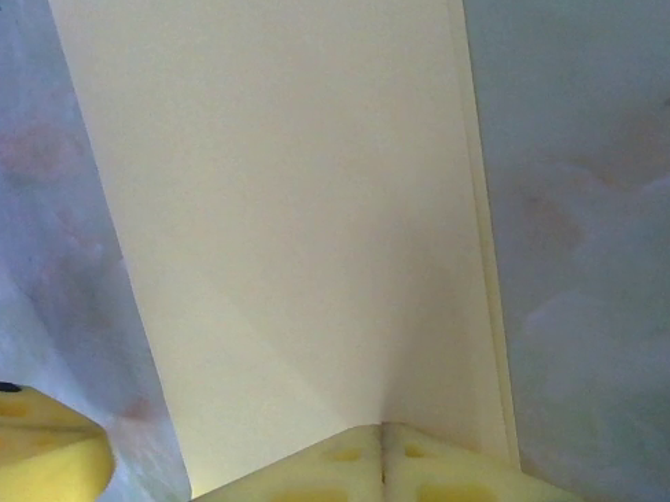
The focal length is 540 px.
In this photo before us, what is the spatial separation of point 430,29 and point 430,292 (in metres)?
0.037

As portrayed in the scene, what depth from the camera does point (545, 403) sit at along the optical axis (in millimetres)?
71

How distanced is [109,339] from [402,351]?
11.3 centimetres

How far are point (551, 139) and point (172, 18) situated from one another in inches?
2.95

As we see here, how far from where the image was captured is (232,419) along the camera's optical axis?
130 mm

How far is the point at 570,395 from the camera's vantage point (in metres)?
0.068

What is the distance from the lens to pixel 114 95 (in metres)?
0.122

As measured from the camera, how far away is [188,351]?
0.135 m

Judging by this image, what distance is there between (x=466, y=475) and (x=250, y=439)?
0.069 metres

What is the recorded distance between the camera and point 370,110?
0.251 feet

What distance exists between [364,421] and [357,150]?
1.95 inches

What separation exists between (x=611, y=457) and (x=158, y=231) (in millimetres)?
102

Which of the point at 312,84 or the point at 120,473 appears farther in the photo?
the point at 120,473

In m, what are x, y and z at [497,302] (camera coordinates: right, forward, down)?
(0.022, 0.072, 0.007)

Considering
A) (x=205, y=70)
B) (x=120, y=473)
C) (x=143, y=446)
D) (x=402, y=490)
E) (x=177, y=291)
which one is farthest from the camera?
(x=120, y=473)

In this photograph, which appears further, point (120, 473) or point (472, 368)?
point (120, 473)

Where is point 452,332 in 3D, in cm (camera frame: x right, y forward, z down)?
(1.7, 7.8, 1.2)

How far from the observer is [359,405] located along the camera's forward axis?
0.097m

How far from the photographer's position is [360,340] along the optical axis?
92 millimetres

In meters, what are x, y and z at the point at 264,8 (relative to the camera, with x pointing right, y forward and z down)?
(-0.011, 0.084, -0.038)

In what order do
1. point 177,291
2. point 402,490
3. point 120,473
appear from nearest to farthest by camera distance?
point 402,490 < point 177,291 < point 120,473

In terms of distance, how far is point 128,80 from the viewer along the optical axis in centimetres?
11.7

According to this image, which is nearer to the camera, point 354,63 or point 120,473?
point 354,63
